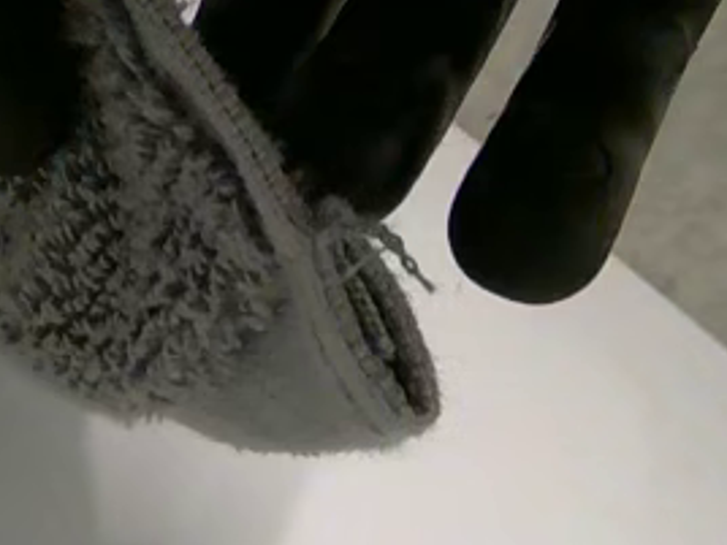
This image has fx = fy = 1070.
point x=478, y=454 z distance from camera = 363 millimetres.
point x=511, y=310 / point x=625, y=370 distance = 76 millimetres.
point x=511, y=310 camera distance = 488 millimetres.
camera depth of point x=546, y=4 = 643 millimetres.
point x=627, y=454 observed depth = 450 millimetres.
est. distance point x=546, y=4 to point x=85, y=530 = 501 millimetres.
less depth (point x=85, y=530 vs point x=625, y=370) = Point x=85, y=530.
